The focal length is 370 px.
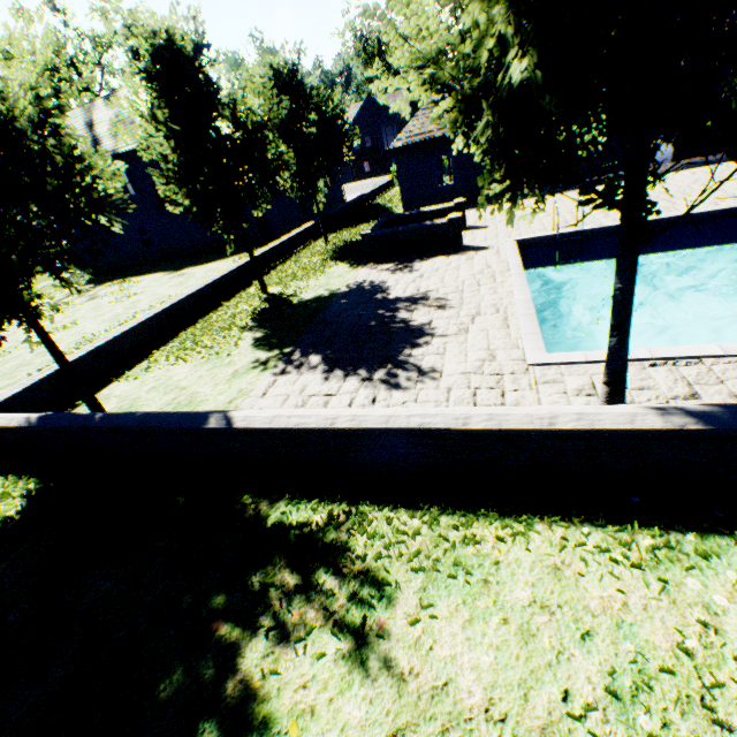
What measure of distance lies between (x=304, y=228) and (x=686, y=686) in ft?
68.7

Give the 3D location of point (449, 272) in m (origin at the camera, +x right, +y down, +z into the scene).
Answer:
(2.38, -2.81, 10.78)

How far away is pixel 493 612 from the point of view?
304 cm

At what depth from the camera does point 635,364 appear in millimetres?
5363

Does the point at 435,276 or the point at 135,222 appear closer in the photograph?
the point at 435,276

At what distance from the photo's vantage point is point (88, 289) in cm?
2283

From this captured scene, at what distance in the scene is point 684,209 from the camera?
36.5ft

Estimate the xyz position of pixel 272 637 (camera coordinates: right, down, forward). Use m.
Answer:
(-0.85, 2.37, 3.24)

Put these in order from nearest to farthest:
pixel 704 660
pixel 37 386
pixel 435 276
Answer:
pixel 704 660, pixel 37 386, pixel 435 276

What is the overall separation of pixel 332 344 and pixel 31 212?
543cm

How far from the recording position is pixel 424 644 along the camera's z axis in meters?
2.95

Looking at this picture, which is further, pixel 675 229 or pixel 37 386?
pixel 675 229

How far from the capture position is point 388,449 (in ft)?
14.3

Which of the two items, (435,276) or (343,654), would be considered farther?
(435,276)

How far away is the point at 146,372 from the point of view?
9.18m

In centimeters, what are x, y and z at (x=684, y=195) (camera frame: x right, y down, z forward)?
(1065, -584, 1241)

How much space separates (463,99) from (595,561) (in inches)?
165

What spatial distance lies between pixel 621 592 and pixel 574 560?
379 mm

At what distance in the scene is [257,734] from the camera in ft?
8.84

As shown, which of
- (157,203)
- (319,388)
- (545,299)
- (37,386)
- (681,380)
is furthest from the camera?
(157,203)

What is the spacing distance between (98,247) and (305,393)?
104 ft

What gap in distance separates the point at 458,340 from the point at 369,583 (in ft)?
15.8

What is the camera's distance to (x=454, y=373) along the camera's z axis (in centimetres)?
618
